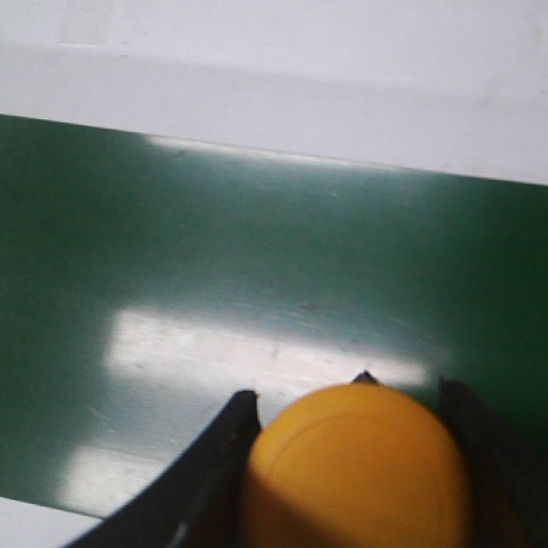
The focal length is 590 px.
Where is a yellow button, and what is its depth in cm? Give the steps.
Pixel: (354, 487)
Edge pixels: (246, 477), (466, 477)
Span in pixels = 466 - 246 = 220 px
True span ~ 3.3 cm
Depth = focal length * true span / span in pixels = 590 * 3.3 / 220 = 8.8 cm
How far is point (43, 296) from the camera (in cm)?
23.4
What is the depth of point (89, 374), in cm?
22.5
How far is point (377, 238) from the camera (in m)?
0.222
